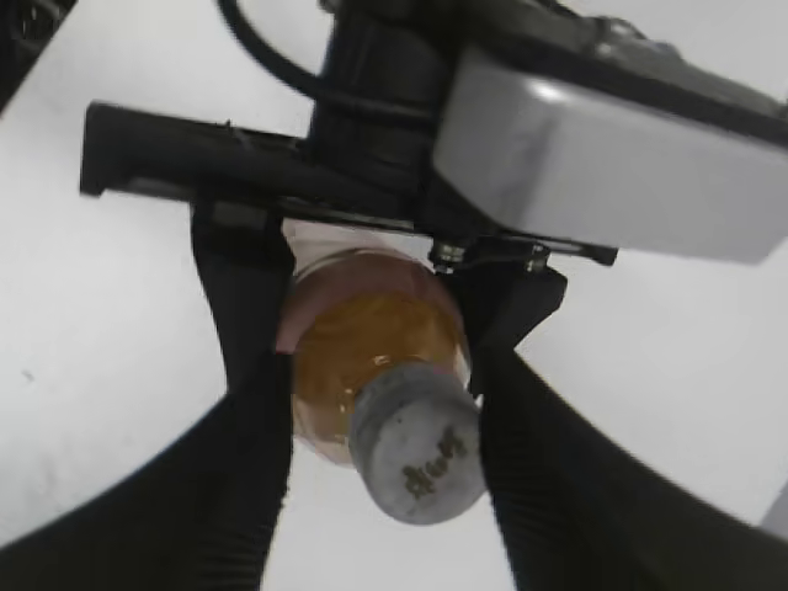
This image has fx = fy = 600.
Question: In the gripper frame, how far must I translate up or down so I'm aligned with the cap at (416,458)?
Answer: 0.8 centimetres down

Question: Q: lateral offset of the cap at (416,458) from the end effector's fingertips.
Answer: 0.5 centimetres to the right

